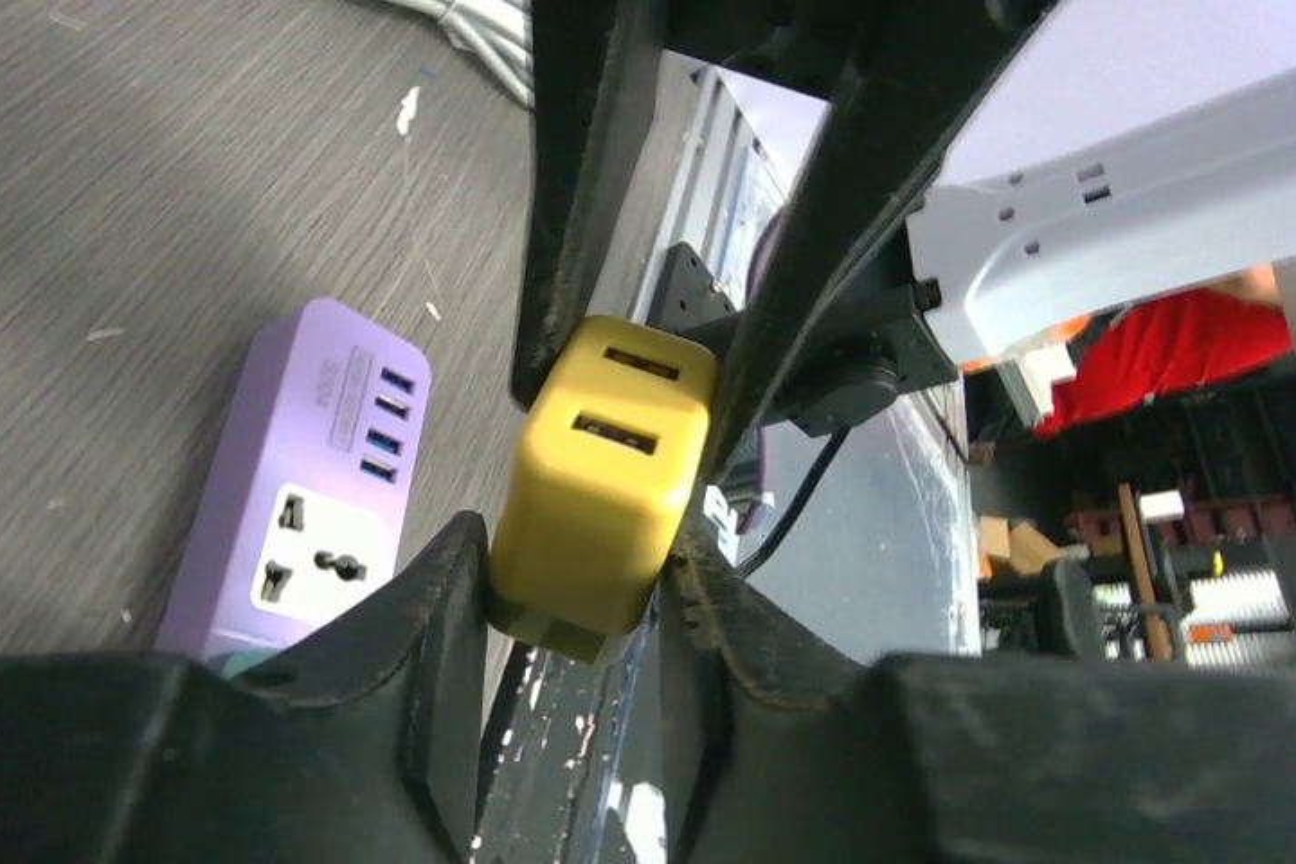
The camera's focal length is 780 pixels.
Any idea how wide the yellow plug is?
0.024 m
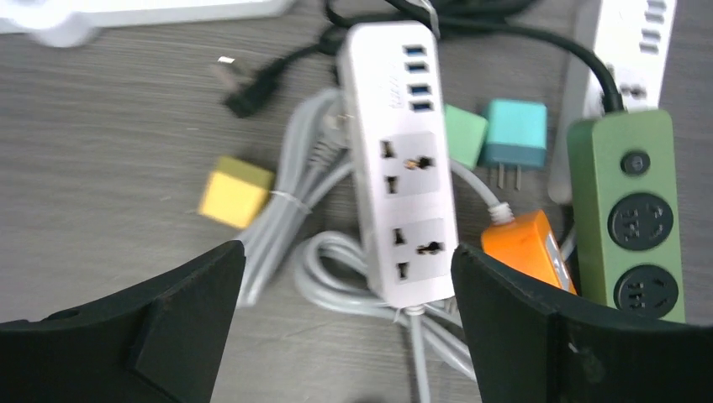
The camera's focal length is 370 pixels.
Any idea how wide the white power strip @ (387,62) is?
0.053 m
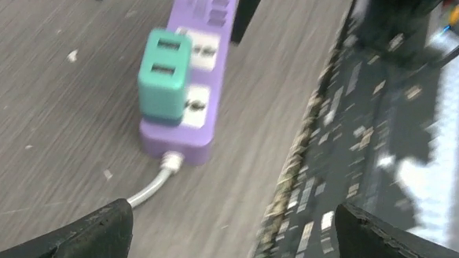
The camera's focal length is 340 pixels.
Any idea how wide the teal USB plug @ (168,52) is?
0.027 m
